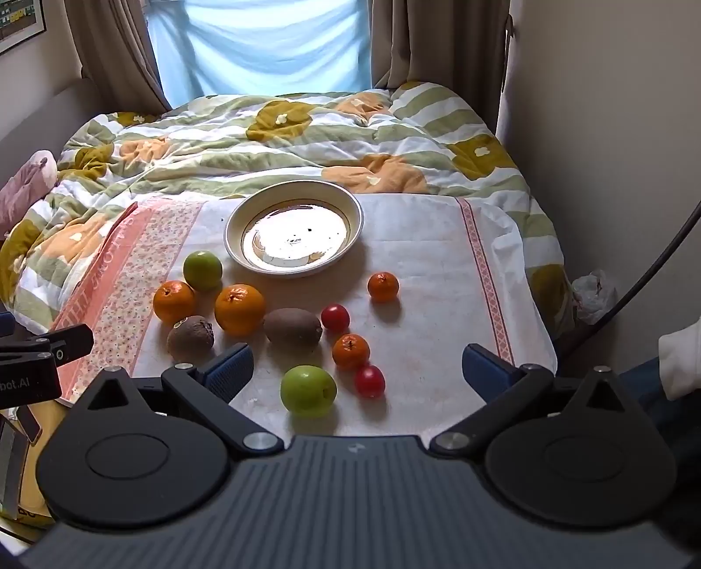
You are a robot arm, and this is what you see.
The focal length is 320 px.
which nearer point (274, 65) vs point (372, 185): Point (372, 185)
depth separation point (416, 365) to point (323, 205): 16.6 cm
measured depth of point (210, 210): 52.6 cm
distance from point (274, 65) to point (416, 365): 159.6 cm
point (305, 37) camera depth: 127.9 cm
